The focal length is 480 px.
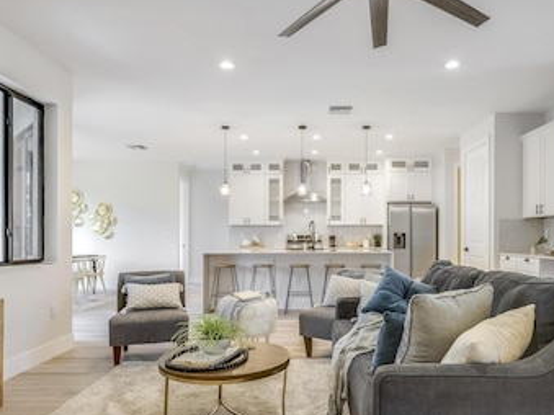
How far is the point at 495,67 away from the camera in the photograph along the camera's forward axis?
4.60 metres

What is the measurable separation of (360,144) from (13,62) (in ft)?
18.4

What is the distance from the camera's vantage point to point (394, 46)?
410 centimetres

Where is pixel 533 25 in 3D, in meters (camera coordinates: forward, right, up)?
(3.71, 1.97, 1.39)

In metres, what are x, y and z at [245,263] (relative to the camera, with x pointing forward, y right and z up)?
(7.38, -0.47, -0.89)

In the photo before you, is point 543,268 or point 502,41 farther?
point 543,268

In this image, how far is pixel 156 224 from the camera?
9.67 meters

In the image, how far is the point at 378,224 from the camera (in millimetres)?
9350

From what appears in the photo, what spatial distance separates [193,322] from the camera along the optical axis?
2755mm

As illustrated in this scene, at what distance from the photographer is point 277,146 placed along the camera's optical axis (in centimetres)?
841

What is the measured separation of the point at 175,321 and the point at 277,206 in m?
5.64

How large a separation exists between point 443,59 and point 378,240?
5016 millimetres

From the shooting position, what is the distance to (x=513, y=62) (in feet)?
14.7

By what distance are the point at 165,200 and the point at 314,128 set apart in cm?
397

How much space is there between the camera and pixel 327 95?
217 inches

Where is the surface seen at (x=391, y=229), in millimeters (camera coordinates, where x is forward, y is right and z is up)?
(8996, 2185, -438)

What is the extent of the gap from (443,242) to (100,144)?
634 centimetres

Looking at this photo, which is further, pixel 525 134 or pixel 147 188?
pixel 147 188

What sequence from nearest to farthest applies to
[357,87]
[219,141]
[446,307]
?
[446,307]
[357,87]
[219,141]

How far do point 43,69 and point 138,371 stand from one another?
2790 millimetres

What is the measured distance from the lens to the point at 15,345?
3820 mm

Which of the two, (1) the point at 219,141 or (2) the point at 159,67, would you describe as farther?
(1) the point at 219,141

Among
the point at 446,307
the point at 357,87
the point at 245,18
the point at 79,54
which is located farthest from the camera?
the point at 357,87
